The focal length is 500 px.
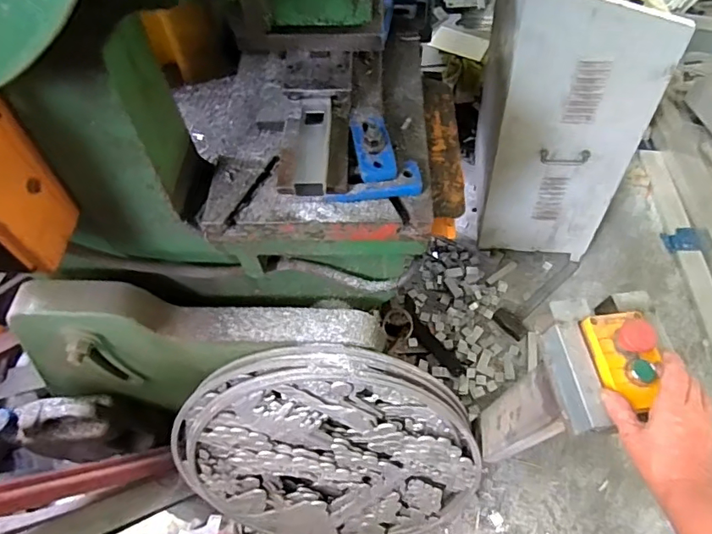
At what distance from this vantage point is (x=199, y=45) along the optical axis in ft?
2.91

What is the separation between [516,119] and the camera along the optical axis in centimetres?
113.8

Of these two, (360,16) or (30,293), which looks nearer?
(360,16)

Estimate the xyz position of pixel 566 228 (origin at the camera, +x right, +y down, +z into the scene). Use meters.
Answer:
(0.602, -0.112, 1.410)

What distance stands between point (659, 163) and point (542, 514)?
1.21 m

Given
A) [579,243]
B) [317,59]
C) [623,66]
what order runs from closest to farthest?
1. [317,59]
2. [623,66]
3. [579,243]

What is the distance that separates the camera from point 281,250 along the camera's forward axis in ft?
2.53

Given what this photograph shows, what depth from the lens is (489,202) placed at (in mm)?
1364

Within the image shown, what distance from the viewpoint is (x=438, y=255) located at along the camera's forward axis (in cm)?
158.5

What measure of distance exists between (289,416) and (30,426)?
0.53 meters

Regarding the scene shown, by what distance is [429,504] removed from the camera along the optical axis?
1107mm

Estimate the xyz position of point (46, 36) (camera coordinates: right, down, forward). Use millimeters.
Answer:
(-221, -165, 357)

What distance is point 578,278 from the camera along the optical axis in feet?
4.96

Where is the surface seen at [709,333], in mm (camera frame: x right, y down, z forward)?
(990, 185, 1388)

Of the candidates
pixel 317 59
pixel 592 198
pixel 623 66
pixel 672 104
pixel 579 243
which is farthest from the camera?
pixel 672 104

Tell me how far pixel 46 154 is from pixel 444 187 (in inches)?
22.75

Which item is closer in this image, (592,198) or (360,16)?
(360,16)

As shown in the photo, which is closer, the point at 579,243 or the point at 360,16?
the point at 360,16

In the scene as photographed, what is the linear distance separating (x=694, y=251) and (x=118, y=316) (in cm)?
159.7

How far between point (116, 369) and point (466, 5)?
1.99 m

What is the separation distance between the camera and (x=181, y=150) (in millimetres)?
716

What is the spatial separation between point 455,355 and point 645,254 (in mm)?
700

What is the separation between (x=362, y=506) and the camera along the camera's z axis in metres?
1.12
